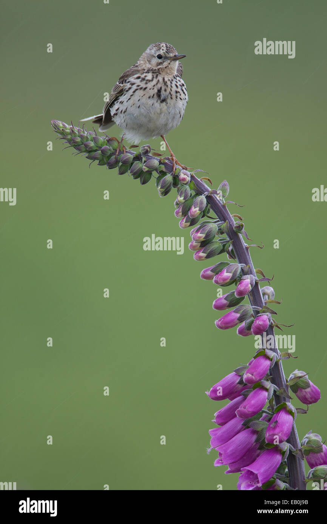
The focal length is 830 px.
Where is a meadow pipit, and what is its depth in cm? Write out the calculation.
Location: (148, 97)
Opposite edges: (122, 139), (175, 49)
Span in pixels = sqrt((175 - 122)^2 + (139 - 49)^2) = 104 px
Physical span ≈ 9.3 cm
Depth = focal length * physical span / span in pixels = 830 * 9.3 / 104 = 74.2 cm
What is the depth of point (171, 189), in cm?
52.6
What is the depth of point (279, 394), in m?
0.505
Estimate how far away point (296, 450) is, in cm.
50.2
